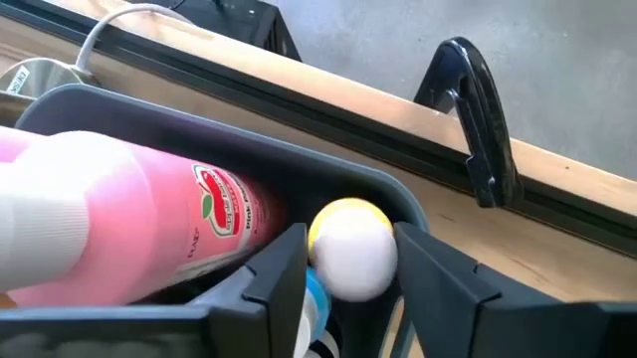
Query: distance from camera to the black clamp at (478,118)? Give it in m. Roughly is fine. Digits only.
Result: 0.17
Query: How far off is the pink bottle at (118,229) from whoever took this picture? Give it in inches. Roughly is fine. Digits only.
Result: 3
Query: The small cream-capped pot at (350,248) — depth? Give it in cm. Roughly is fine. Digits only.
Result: 9
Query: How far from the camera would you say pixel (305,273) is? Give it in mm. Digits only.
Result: 93
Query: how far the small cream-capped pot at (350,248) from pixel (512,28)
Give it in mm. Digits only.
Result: 1230
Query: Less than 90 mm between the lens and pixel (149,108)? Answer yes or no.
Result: No.
